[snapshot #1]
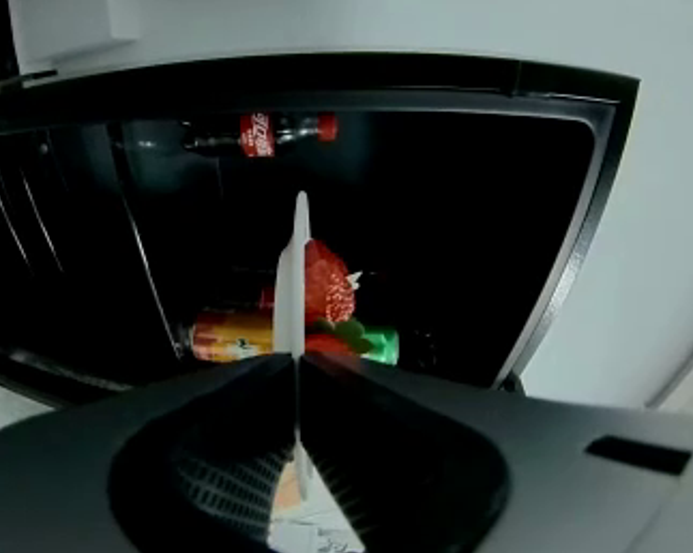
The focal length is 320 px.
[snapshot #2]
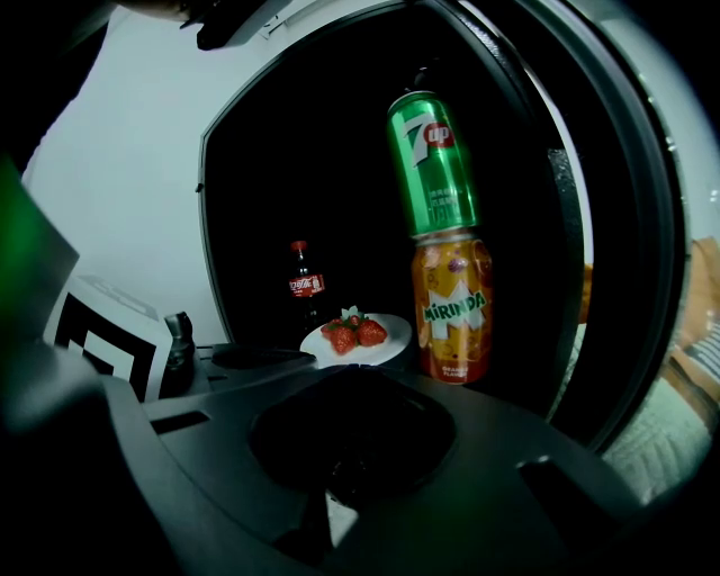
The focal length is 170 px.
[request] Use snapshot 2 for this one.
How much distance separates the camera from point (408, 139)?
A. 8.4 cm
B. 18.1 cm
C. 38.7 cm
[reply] A
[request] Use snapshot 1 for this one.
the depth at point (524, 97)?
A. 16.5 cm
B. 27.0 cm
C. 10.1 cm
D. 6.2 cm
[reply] A
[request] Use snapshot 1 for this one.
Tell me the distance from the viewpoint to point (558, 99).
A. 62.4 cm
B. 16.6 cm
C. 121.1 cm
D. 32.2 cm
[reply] B
